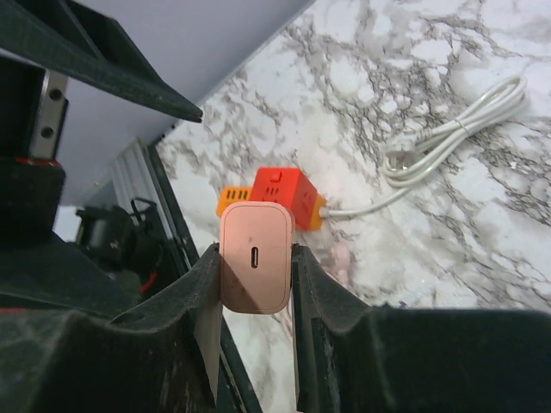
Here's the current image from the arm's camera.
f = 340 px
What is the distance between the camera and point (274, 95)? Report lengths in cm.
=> 58.2
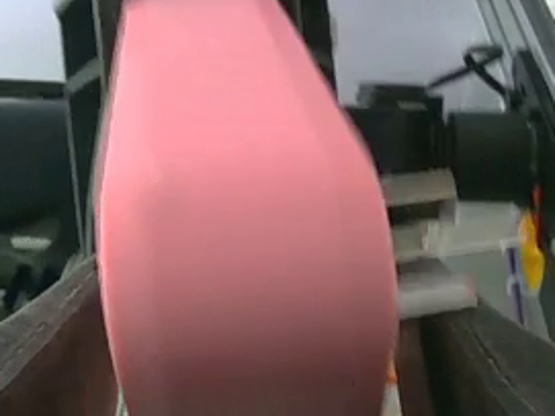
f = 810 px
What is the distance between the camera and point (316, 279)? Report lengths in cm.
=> 8.7
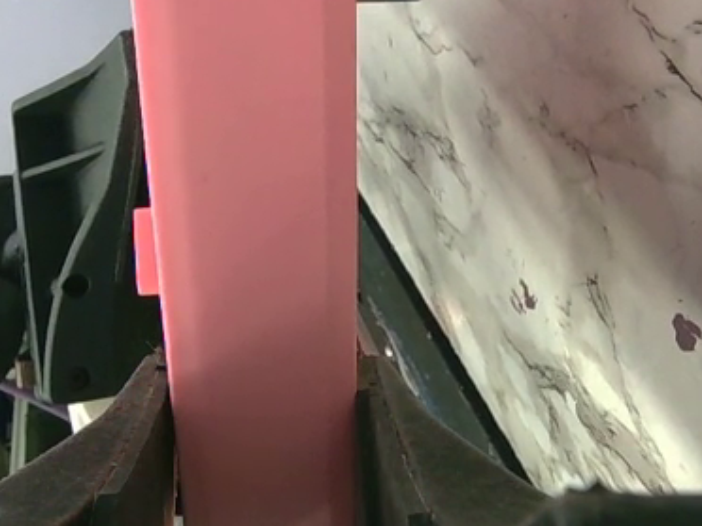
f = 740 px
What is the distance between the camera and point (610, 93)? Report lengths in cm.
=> 14.6
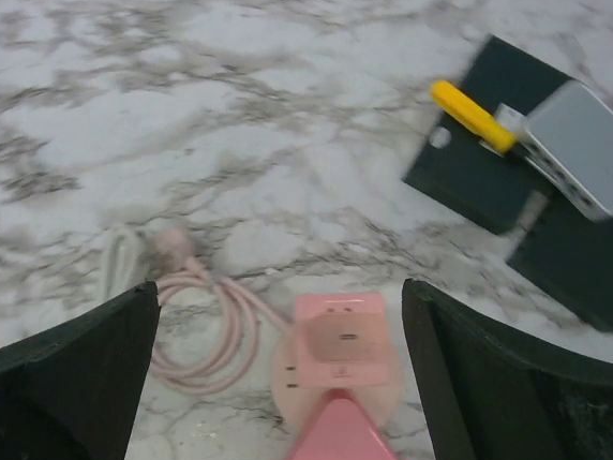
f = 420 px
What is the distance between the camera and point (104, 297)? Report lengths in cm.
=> 35.3
